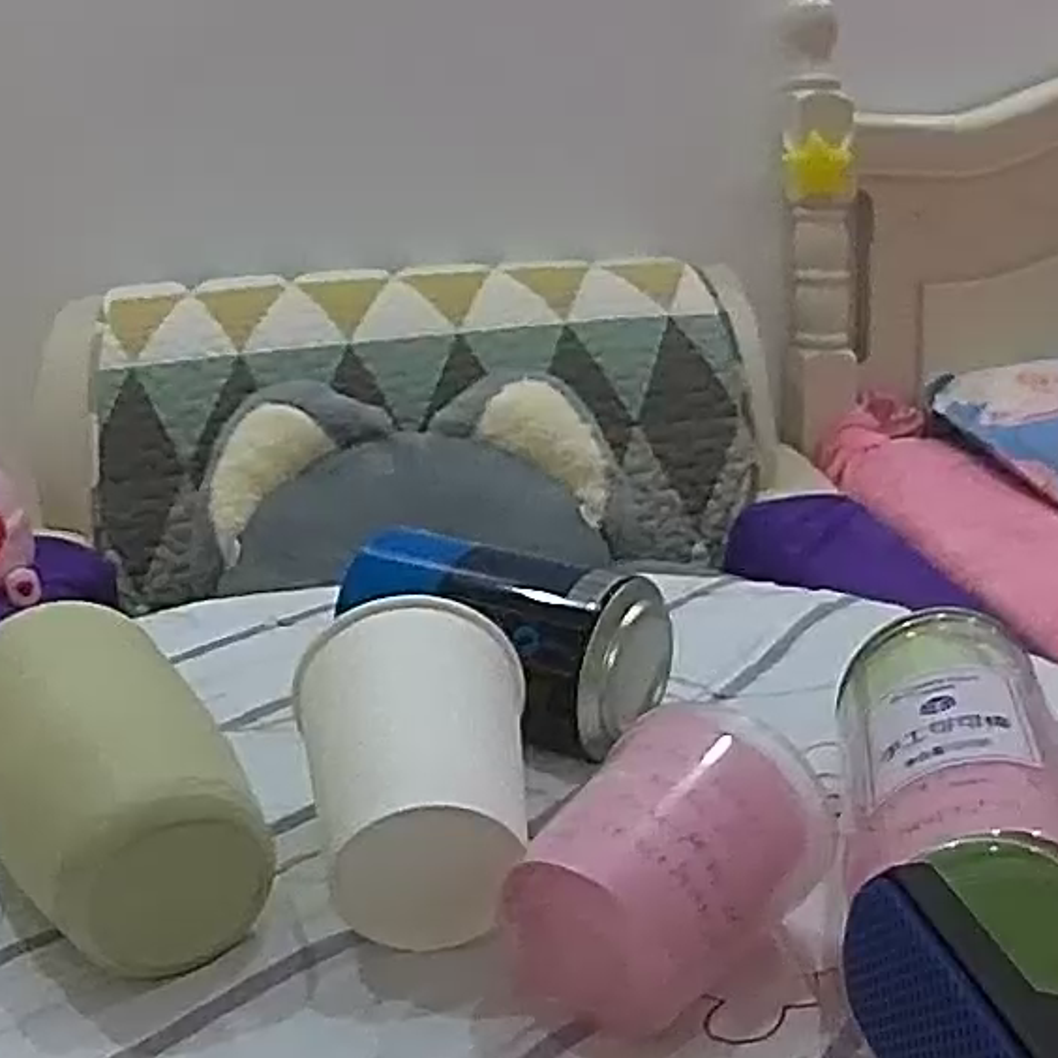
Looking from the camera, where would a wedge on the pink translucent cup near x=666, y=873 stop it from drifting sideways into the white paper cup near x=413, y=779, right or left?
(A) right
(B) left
(B)
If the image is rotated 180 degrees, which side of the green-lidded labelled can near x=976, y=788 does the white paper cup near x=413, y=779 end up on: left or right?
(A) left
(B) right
(B)
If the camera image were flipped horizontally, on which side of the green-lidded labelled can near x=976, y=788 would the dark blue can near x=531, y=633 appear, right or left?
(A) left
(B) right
(B)
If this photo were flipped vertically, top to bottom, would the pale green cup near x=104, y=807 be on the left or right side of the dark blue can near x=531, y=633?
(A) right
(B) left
(B)
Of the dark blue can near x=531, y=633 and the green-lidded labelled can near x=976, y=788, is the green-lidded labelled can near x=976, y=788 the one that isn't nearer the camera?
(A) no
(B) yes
(A)
